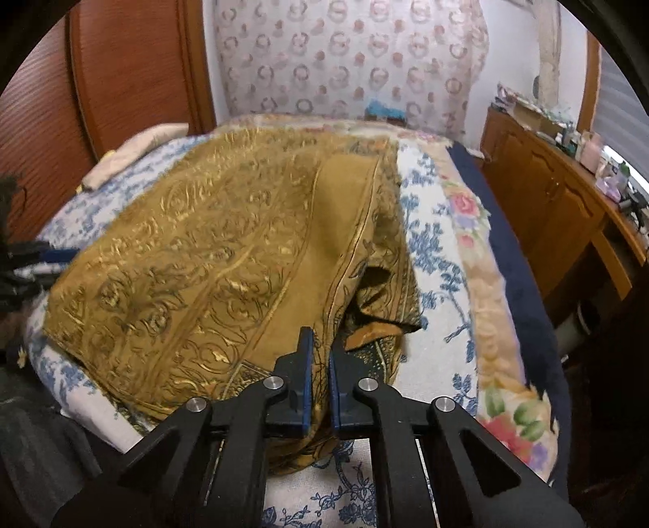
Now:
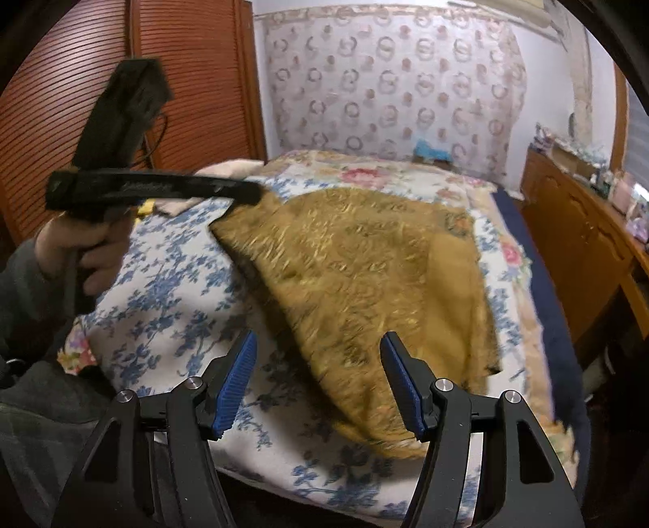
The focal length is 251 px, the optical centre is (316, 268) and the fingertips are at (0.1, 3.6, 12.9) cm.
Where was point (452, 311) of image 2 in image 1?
[331, 234]
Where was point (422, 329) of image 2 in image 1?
[297, 259]
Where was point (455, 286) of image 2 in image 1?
[340, 205]
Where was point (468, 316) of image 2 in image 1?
[347, 236]
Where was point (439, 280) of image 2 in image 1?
[323, 201]
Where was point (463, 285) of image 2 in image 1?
[350, 202]
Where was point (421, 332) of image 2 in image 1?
[294, 263]
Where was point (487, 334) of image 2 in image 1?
[387, 266]
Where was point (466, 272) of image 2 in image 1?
[358, 188]
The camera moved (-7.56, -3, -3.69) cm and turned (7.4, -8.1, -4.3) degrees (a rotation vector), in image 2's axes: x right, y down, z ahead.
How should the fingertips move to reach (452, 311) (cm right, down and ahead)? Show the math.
Same point in image 1: (331, 234)
Lens distortion: too large to triangulate
Estimated depth ≈ 17.7 cm
Right of the camera ≈ 10.8 cm
Down from the camera ≈ 3.4 cm
From the fingertips = (right, down, depth) - fingertips = (10.8, 3.4, 17.7) - (0.1, 3.6, 12.9) = (10.7, -0.2, 4.8) cm
Is that point where the fingertips would close? no
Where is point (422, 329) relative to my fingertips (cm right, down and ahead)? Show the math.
Same point in image 1: (297, 259)
Lens distortion: too large to triangulate
Estimated depth ≈ 17.8 cm
Right of the camera ≈ 8.2 cm
Down from the camera ≈ 4.7 cm
From the fingertips = (right, down, depth) - fingertips = (8.2, 4.7, 17.8) - (0.1, 3.6, 12.9) = (8.1, 1.1, 4.9) cm
Is that point where the fingertips would close? no
